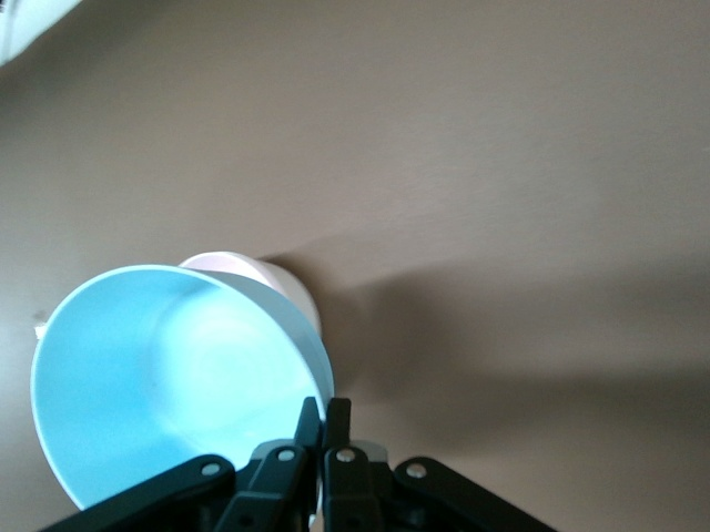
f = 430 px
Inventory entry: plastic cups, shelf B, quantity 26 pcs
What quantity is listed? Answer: The listed quantity is 26 pcs.
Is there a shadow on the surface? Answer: Yes, there is a dark shadow on the right side of the surface.
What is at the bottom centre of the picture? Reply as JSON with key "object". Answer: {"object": "black gripper"}
Of pixel (x=168, y=34) and the blue bowl at pixel (x=172, y=384), which is a longer way from the camera? Answer: pixel (x=168, y=34)
Report the depth value at the pink bowl at pixel (x=231, y=263). Use centimetres. Answer: 27.8
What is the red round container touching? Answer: The large round container is light blue, not red, and it is touching the gripper and overlapping a pale container behind it.
